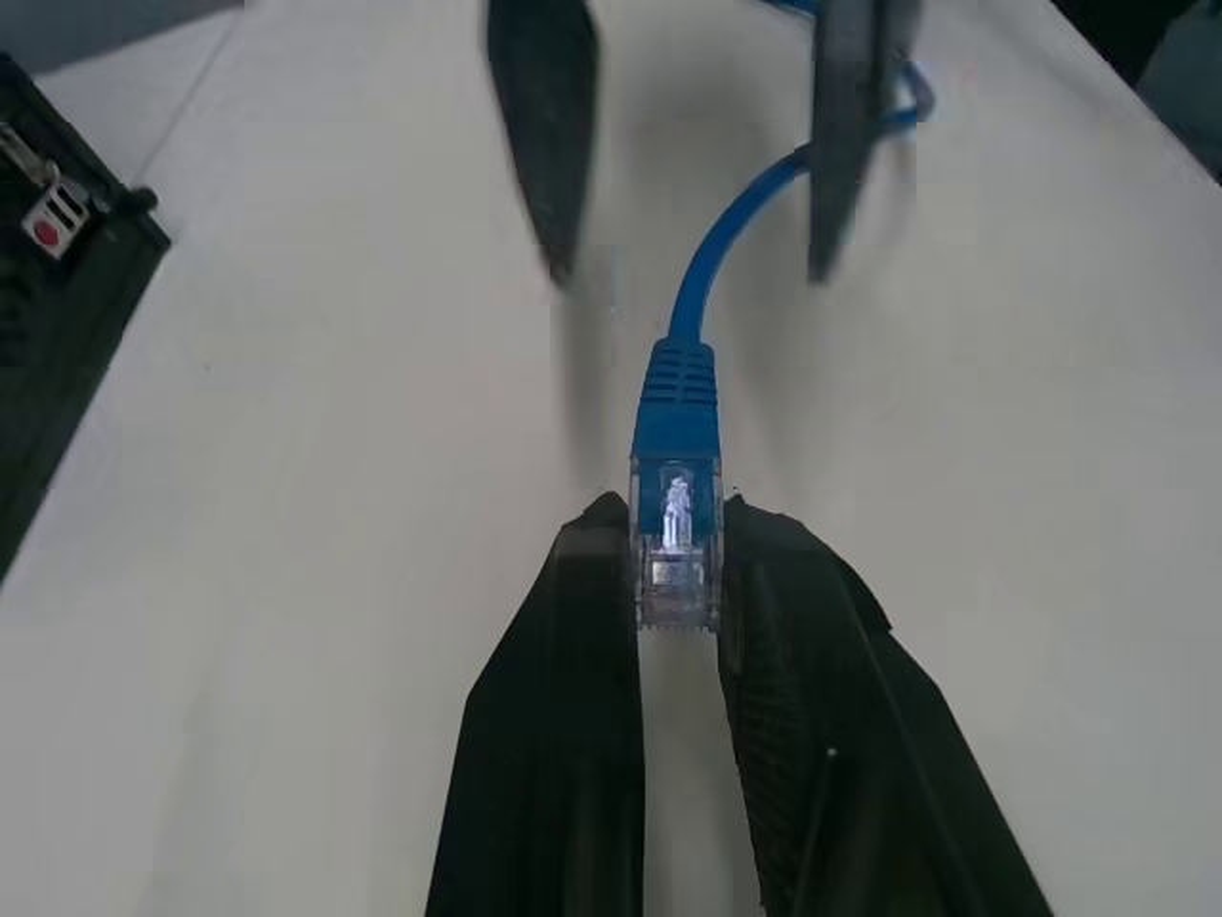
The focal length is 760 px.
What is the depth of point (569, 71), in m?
0.123
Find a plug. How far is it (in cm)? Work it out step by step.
Location: (676, 444)
Edges: (631, 485), (720, 485)
Size in pixels = 720 - 631 = 89 px
True size ≈ 1.1 cm
Distance from the camera = focal length × true size / size in pixels = 760 × 1.1 / 89 = 9.4 cm
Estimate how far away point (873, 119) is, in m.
0.104
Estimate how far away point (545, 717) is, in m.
0.064
